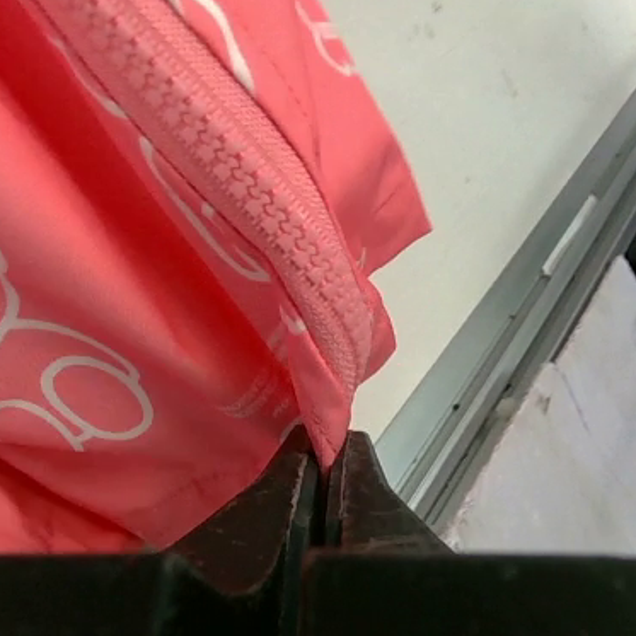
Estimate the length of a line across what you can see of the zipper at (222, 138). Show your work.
Actual span ≈ 1.5 cm
Edge pixels: (179, 173), (259, 109)
Span in pixels = √((259 − 179)² + (173 − 109)²) = 102 px
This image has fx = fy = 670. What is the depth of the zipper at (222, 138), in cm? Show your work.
Depth = focal length × actual span / span in pixels = 670 × 1.5 / 102 = 9.9 cm
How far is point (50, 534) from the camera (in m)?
0.160
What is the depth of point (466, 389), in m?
0.278
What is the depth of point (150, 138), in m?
0.099
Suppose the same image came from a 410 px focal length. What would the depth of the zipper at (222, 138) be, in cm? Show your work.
Depth = focal length × actual span / span in pixels = 410 × 1.5 / 102 = 6.0 cm
